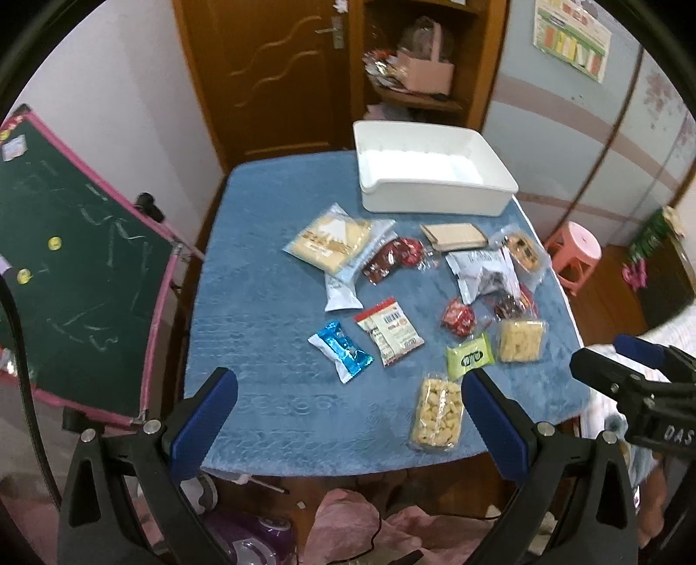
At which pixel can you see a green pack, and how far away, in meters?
[471, 357], 0.333 meters

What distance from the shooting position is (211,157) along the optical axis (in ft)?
4.386

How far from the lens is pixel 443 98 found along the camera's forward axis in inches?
29.47

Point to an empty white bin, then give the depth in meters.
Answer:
(435, 174), 0.555 meters

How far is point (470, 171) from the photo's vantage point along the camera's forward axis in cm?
56.5

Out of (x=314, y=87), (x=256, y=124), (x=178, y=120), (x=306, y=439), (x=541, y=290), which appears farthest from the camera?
(x=256, y=124)

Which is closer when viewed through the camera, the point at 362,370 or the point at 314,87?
the point at 362,370

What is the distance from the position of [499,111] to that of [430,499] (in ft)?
4.688

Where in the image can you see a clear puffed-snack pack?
[436, 413]

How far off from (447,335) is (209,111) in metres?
1.660

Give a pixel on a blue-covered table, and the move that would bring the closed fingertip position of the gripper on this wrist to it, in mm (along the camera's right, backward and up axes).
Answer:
[261,304], offset (-131, -272, 20)

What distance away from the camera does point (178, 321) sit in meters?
1.046

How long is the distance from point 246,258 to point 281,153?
1.349 metres

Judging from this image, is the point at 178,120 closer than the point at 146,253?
No

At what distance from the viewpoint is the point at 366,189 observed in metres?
0.435

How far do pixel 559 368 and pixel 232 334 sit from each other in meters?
0.533

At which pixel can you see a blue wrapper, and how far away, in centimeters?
[342, 350], 34.6 centimeters

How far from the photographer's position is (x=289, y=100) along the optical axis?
3.844 ft

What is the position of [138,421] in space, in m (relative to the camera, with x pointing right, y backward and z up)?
(-0.474, -0.422, -0.288)

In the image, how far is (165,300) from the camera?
0.584 m

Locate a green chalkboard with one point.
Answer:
[83, 278]

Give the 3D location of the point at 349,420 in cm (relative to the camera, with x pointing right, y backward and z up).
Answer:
(0.5, -31.8, -16.1)

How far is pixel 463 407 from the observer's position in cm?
29.7
